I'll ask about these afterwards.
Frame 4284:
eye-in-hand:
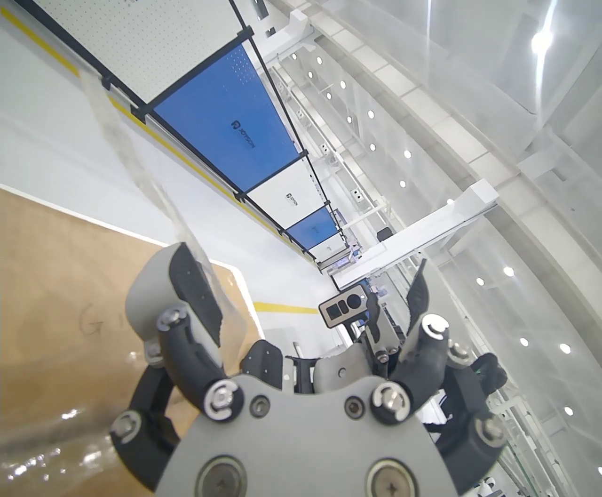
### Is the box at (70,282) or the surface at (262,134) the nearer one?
the box at (70,282)

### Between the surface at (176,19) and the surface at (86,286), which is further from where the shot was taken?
the surface at (176,19)

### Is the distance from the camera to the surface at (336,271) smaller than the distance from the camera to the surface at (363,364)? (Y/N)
N

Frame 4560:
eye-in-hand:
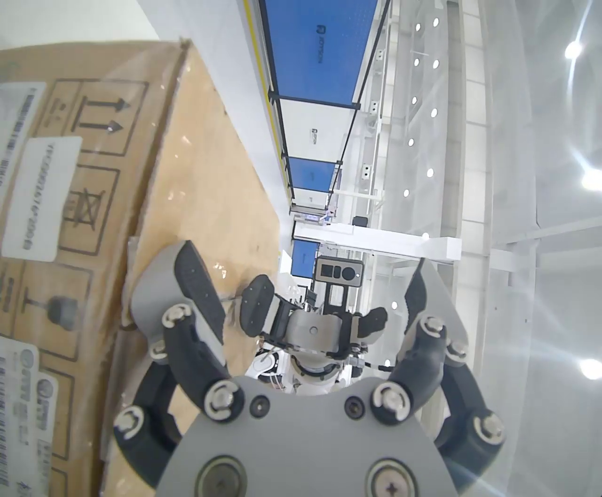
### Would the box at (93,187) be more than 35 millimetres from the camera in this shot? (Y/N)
Y

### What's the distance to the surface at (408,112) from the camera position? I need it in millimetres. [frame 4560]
6334 millimetres

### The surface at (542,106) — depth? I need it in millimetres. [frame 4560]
3606 millimetres

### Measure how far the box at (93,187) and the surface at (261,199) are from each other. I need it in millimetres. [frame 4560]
177 millimetres

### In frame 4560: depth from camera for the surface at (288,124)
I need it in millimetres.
3268 millimetres

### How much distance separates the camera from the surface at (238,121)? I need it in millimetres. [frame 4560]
2089 millimetres

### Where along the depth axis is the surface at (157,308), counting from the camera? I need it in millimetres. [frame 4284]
76 millimetres

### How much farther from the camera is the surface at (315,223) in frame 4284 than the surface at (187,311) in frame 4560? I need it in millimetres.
4419 millimetres

